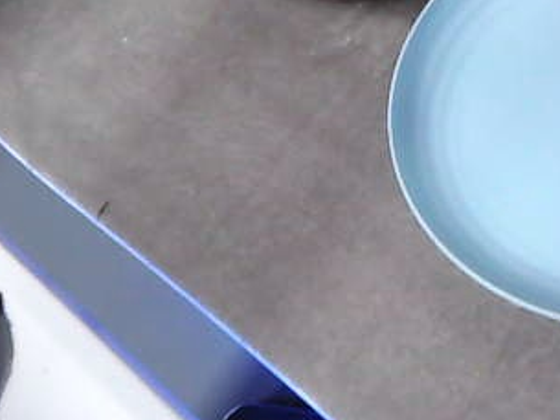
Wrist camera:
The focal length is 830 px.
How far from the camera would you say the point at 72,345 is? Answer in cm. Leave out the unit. 43.1
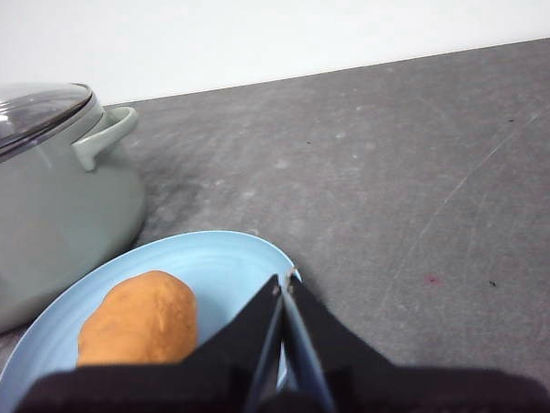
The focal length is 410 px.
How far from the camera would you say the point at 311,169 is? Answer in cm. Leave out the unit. 45.3
